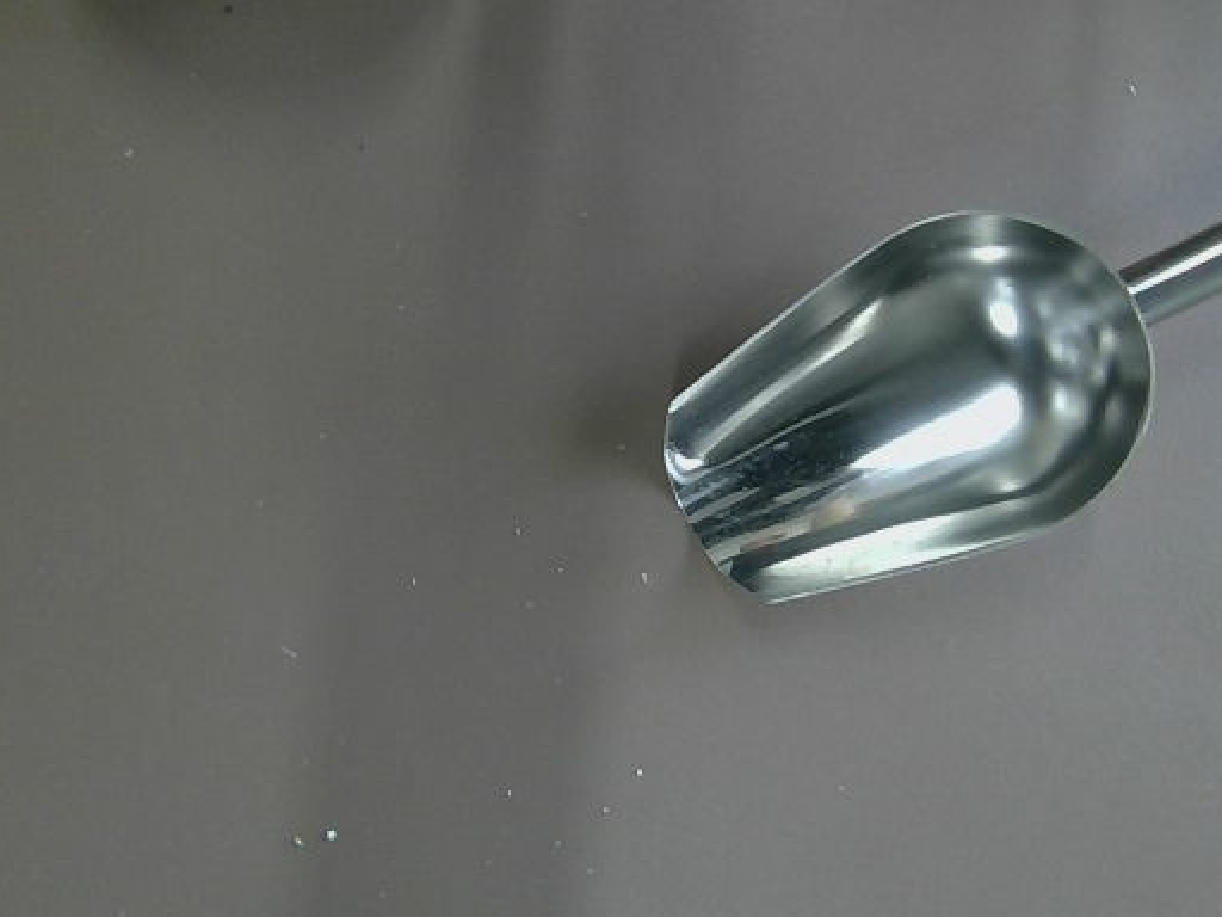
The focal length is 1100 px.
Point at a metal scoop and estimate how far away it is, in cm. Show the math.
Location: (948, 397)
Endpoints: (993, 212), (1135, 439)
Span in the image = √((1135 − 993)² + (439 − 212)²) = 268 px
True span ≈ 7.7 cm
Depth = focal length × true span / span in the image = 1100 × 7.7 / 268 = 31.6 cm
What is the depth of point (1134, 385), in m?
0.317
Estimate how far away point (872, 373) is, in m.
0.336
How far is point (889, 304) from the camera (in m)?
0.332
